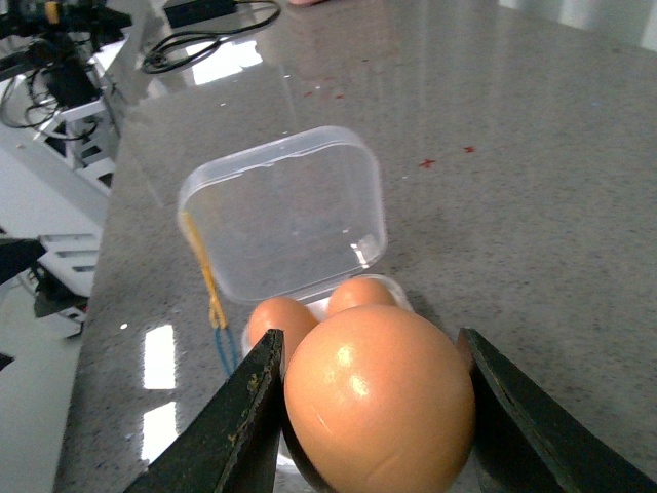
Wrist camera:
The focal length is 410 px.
> Camera-wise, the surface at (524, 222) or the surface at (485, 159), which is closer?
the surface at (524, 222)
> Camera-wise, the surface at (568, 214) or the surface at (539, 443), which is closer?
the surface at (539, 443)
> Camera-wise, the surface at (406, 324) or the surface at (35, 143), which is closer?
the surface at (406, 324)
> Need depth of the surface at (254, 424) from the camera.
7.0cm
> Length of the straight line joining the surface at (485, 159) and the surface at (568, 214)?
10.1cm
